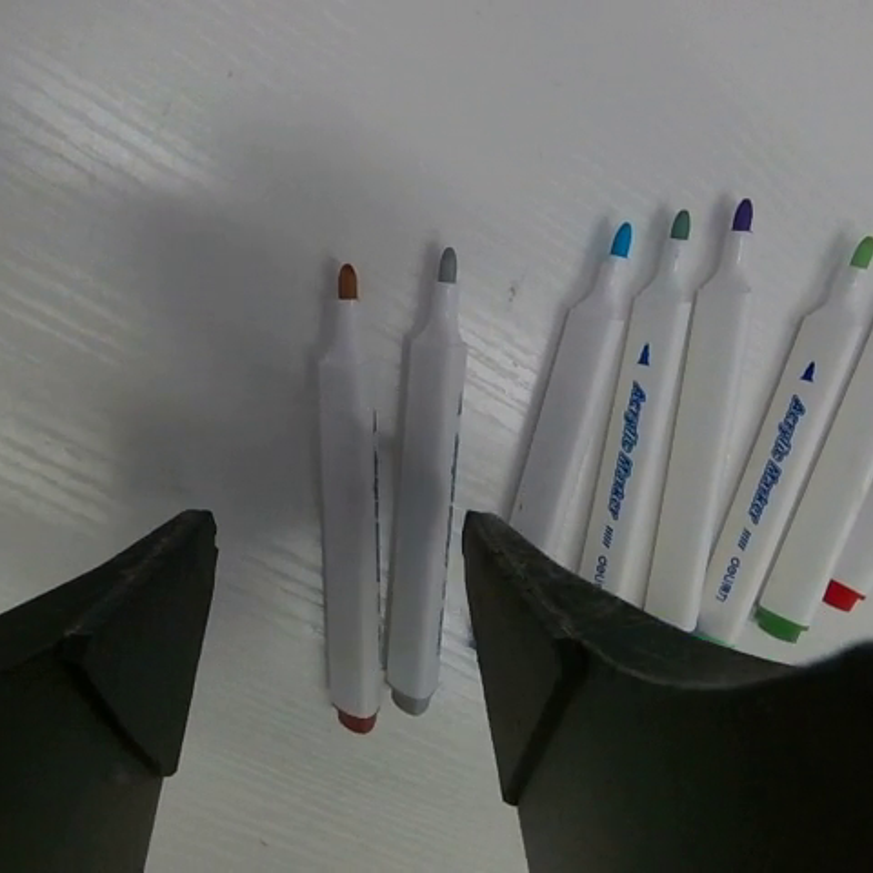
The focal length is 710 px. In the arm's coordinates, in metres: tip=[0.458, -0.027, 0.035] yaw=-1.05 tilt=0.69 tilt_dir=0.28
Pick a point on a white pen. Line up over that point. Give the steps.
White pen: pixel (555, 490)
Where the gripper would land: (326, 501)
Error right in the picture ≈ 0.055 m
Error up in the picture ≈ 0.001 m
Picture right, in the arm's axes = (cos(yaw), sin(yaw)) = (cos(-1.05), sin(-1.05)) = (0.498, -0.867)
Picture up, in the arm's axes = (-sin(yaw), cos(yaw)) = (0.867, 0.498)
Move = error right · picture right + error up · picture up = 0.055 · (0.498, -0.867) + 0.001 · (0.867, 0.498) = (0.028, -0.047) m
New position = tip + move = (0.458, -0.027) + (0.028, -0.047) = (0.486, -0.074) m
Distance to move = √(0.028² + (-0.047)²) = 0.055 m
Lined up to begin with (within 0.02 m)? 0.055 ≥ 0.02, so no
